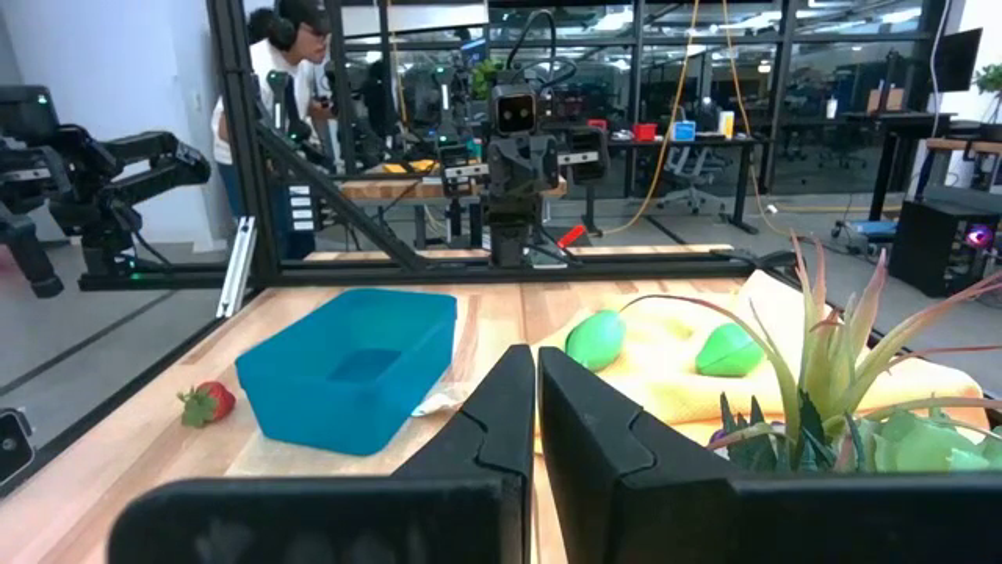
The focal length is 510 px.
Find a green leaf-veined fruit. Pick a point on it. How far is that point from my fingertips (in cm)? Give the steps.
Where the fingertips would meet: pixel (548, 367), depth ≈ 10.9 cm
Green leaf-veined fruit: pixel (592, 345), depth ≈ 47.8 cm
Ahead = object depth − fingertip depth = 47.8 − 10.9 = 36.9 cm
Right of the fingertips ≈ 7.7 cm
Down from the fingertips ≈ 4.3 cm
Straight-line distance = √(ahead² + right² + down²) = √(36.9² + 7.7² + 4.3²) = 37.9 cm
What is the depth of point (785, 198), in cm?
486.3
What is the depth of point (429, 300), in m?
0.522
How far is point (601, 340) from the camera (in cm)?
48.1
